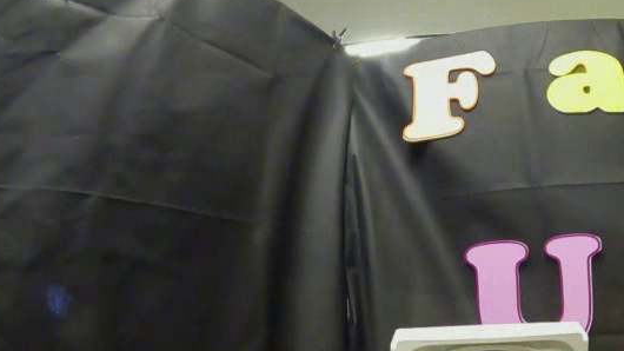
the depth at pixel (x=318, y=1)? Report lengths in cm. 178.8 cm
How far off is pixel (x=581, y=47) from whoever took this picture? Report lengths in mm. 758 mm
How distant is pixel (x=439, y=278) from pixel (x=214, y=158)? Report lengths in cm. 57.0 cm
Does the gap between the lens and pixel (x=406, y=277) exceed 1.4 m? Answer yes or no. no
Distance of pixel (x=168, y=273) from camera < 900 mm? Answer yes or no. yes
